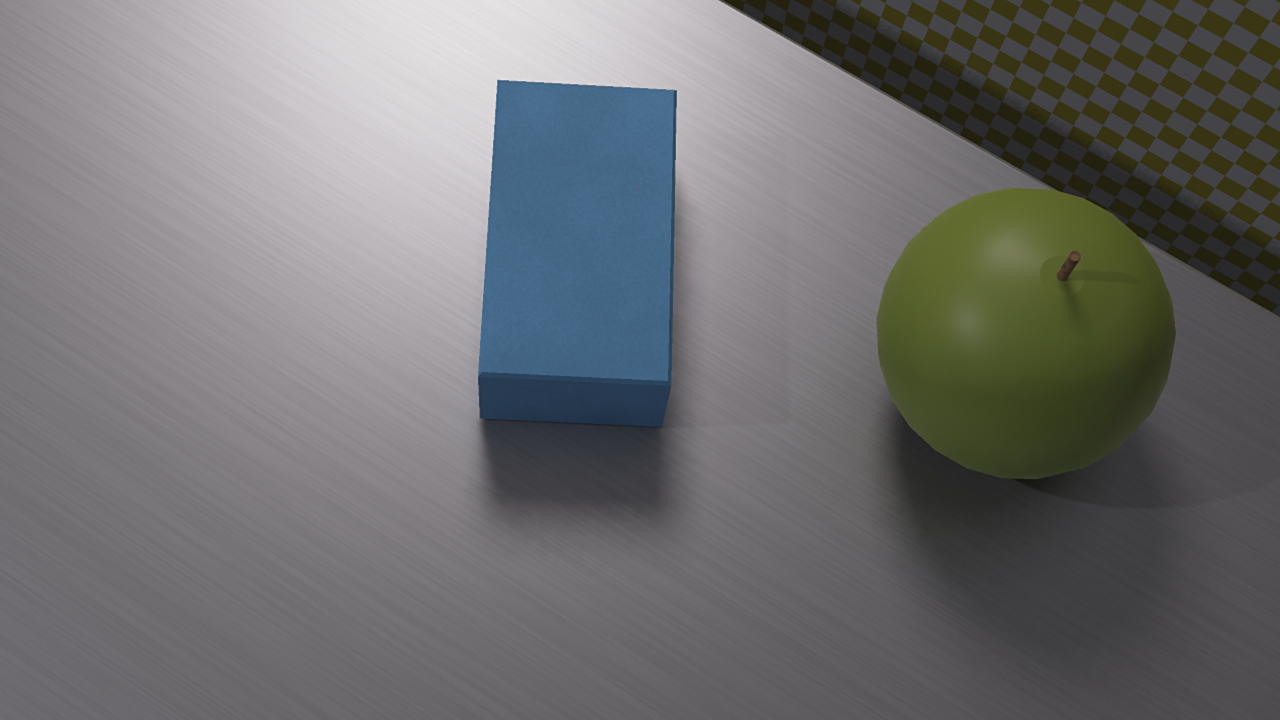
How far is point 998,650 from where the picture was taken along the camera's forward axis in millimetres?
423

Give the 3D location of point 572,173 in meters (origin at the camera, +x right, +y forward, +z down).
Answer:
(-0.017, 0.432, -0.046)

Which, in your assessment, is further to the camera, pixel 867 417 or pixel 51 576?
pixel 867 417

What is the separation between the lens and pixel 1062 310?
1.274 feet

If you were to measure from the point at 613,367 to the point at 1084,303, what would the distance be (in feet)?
0.35

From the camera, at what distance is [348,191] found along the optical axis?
0.46 metres

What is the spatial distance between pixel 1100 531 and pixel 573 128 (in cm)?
16.4

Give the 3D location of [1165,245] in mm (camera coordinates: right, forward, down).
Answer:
(279, 935, -61)

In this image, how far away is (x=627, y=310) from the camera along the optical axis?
0.42 m

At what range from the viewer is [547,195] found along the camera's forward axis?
429mm

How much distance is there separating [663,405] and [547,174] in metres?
0.06

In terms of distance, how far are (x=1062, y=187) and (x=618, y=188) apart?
56.6cm

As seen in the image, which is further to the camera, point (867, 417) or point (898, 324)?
point (867, 417)

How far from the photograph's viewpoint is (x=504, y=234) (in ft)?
1.39

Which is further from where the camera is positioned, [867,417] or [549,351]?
[867,417]

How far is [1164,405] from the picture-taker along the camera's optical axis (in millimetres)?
451

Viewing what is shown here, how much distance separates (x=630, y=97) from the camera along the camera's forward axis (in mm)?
441

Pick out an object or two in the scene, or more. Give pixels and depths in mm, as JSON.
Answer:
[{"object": "block", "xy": [579, 255], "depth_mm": 423}]
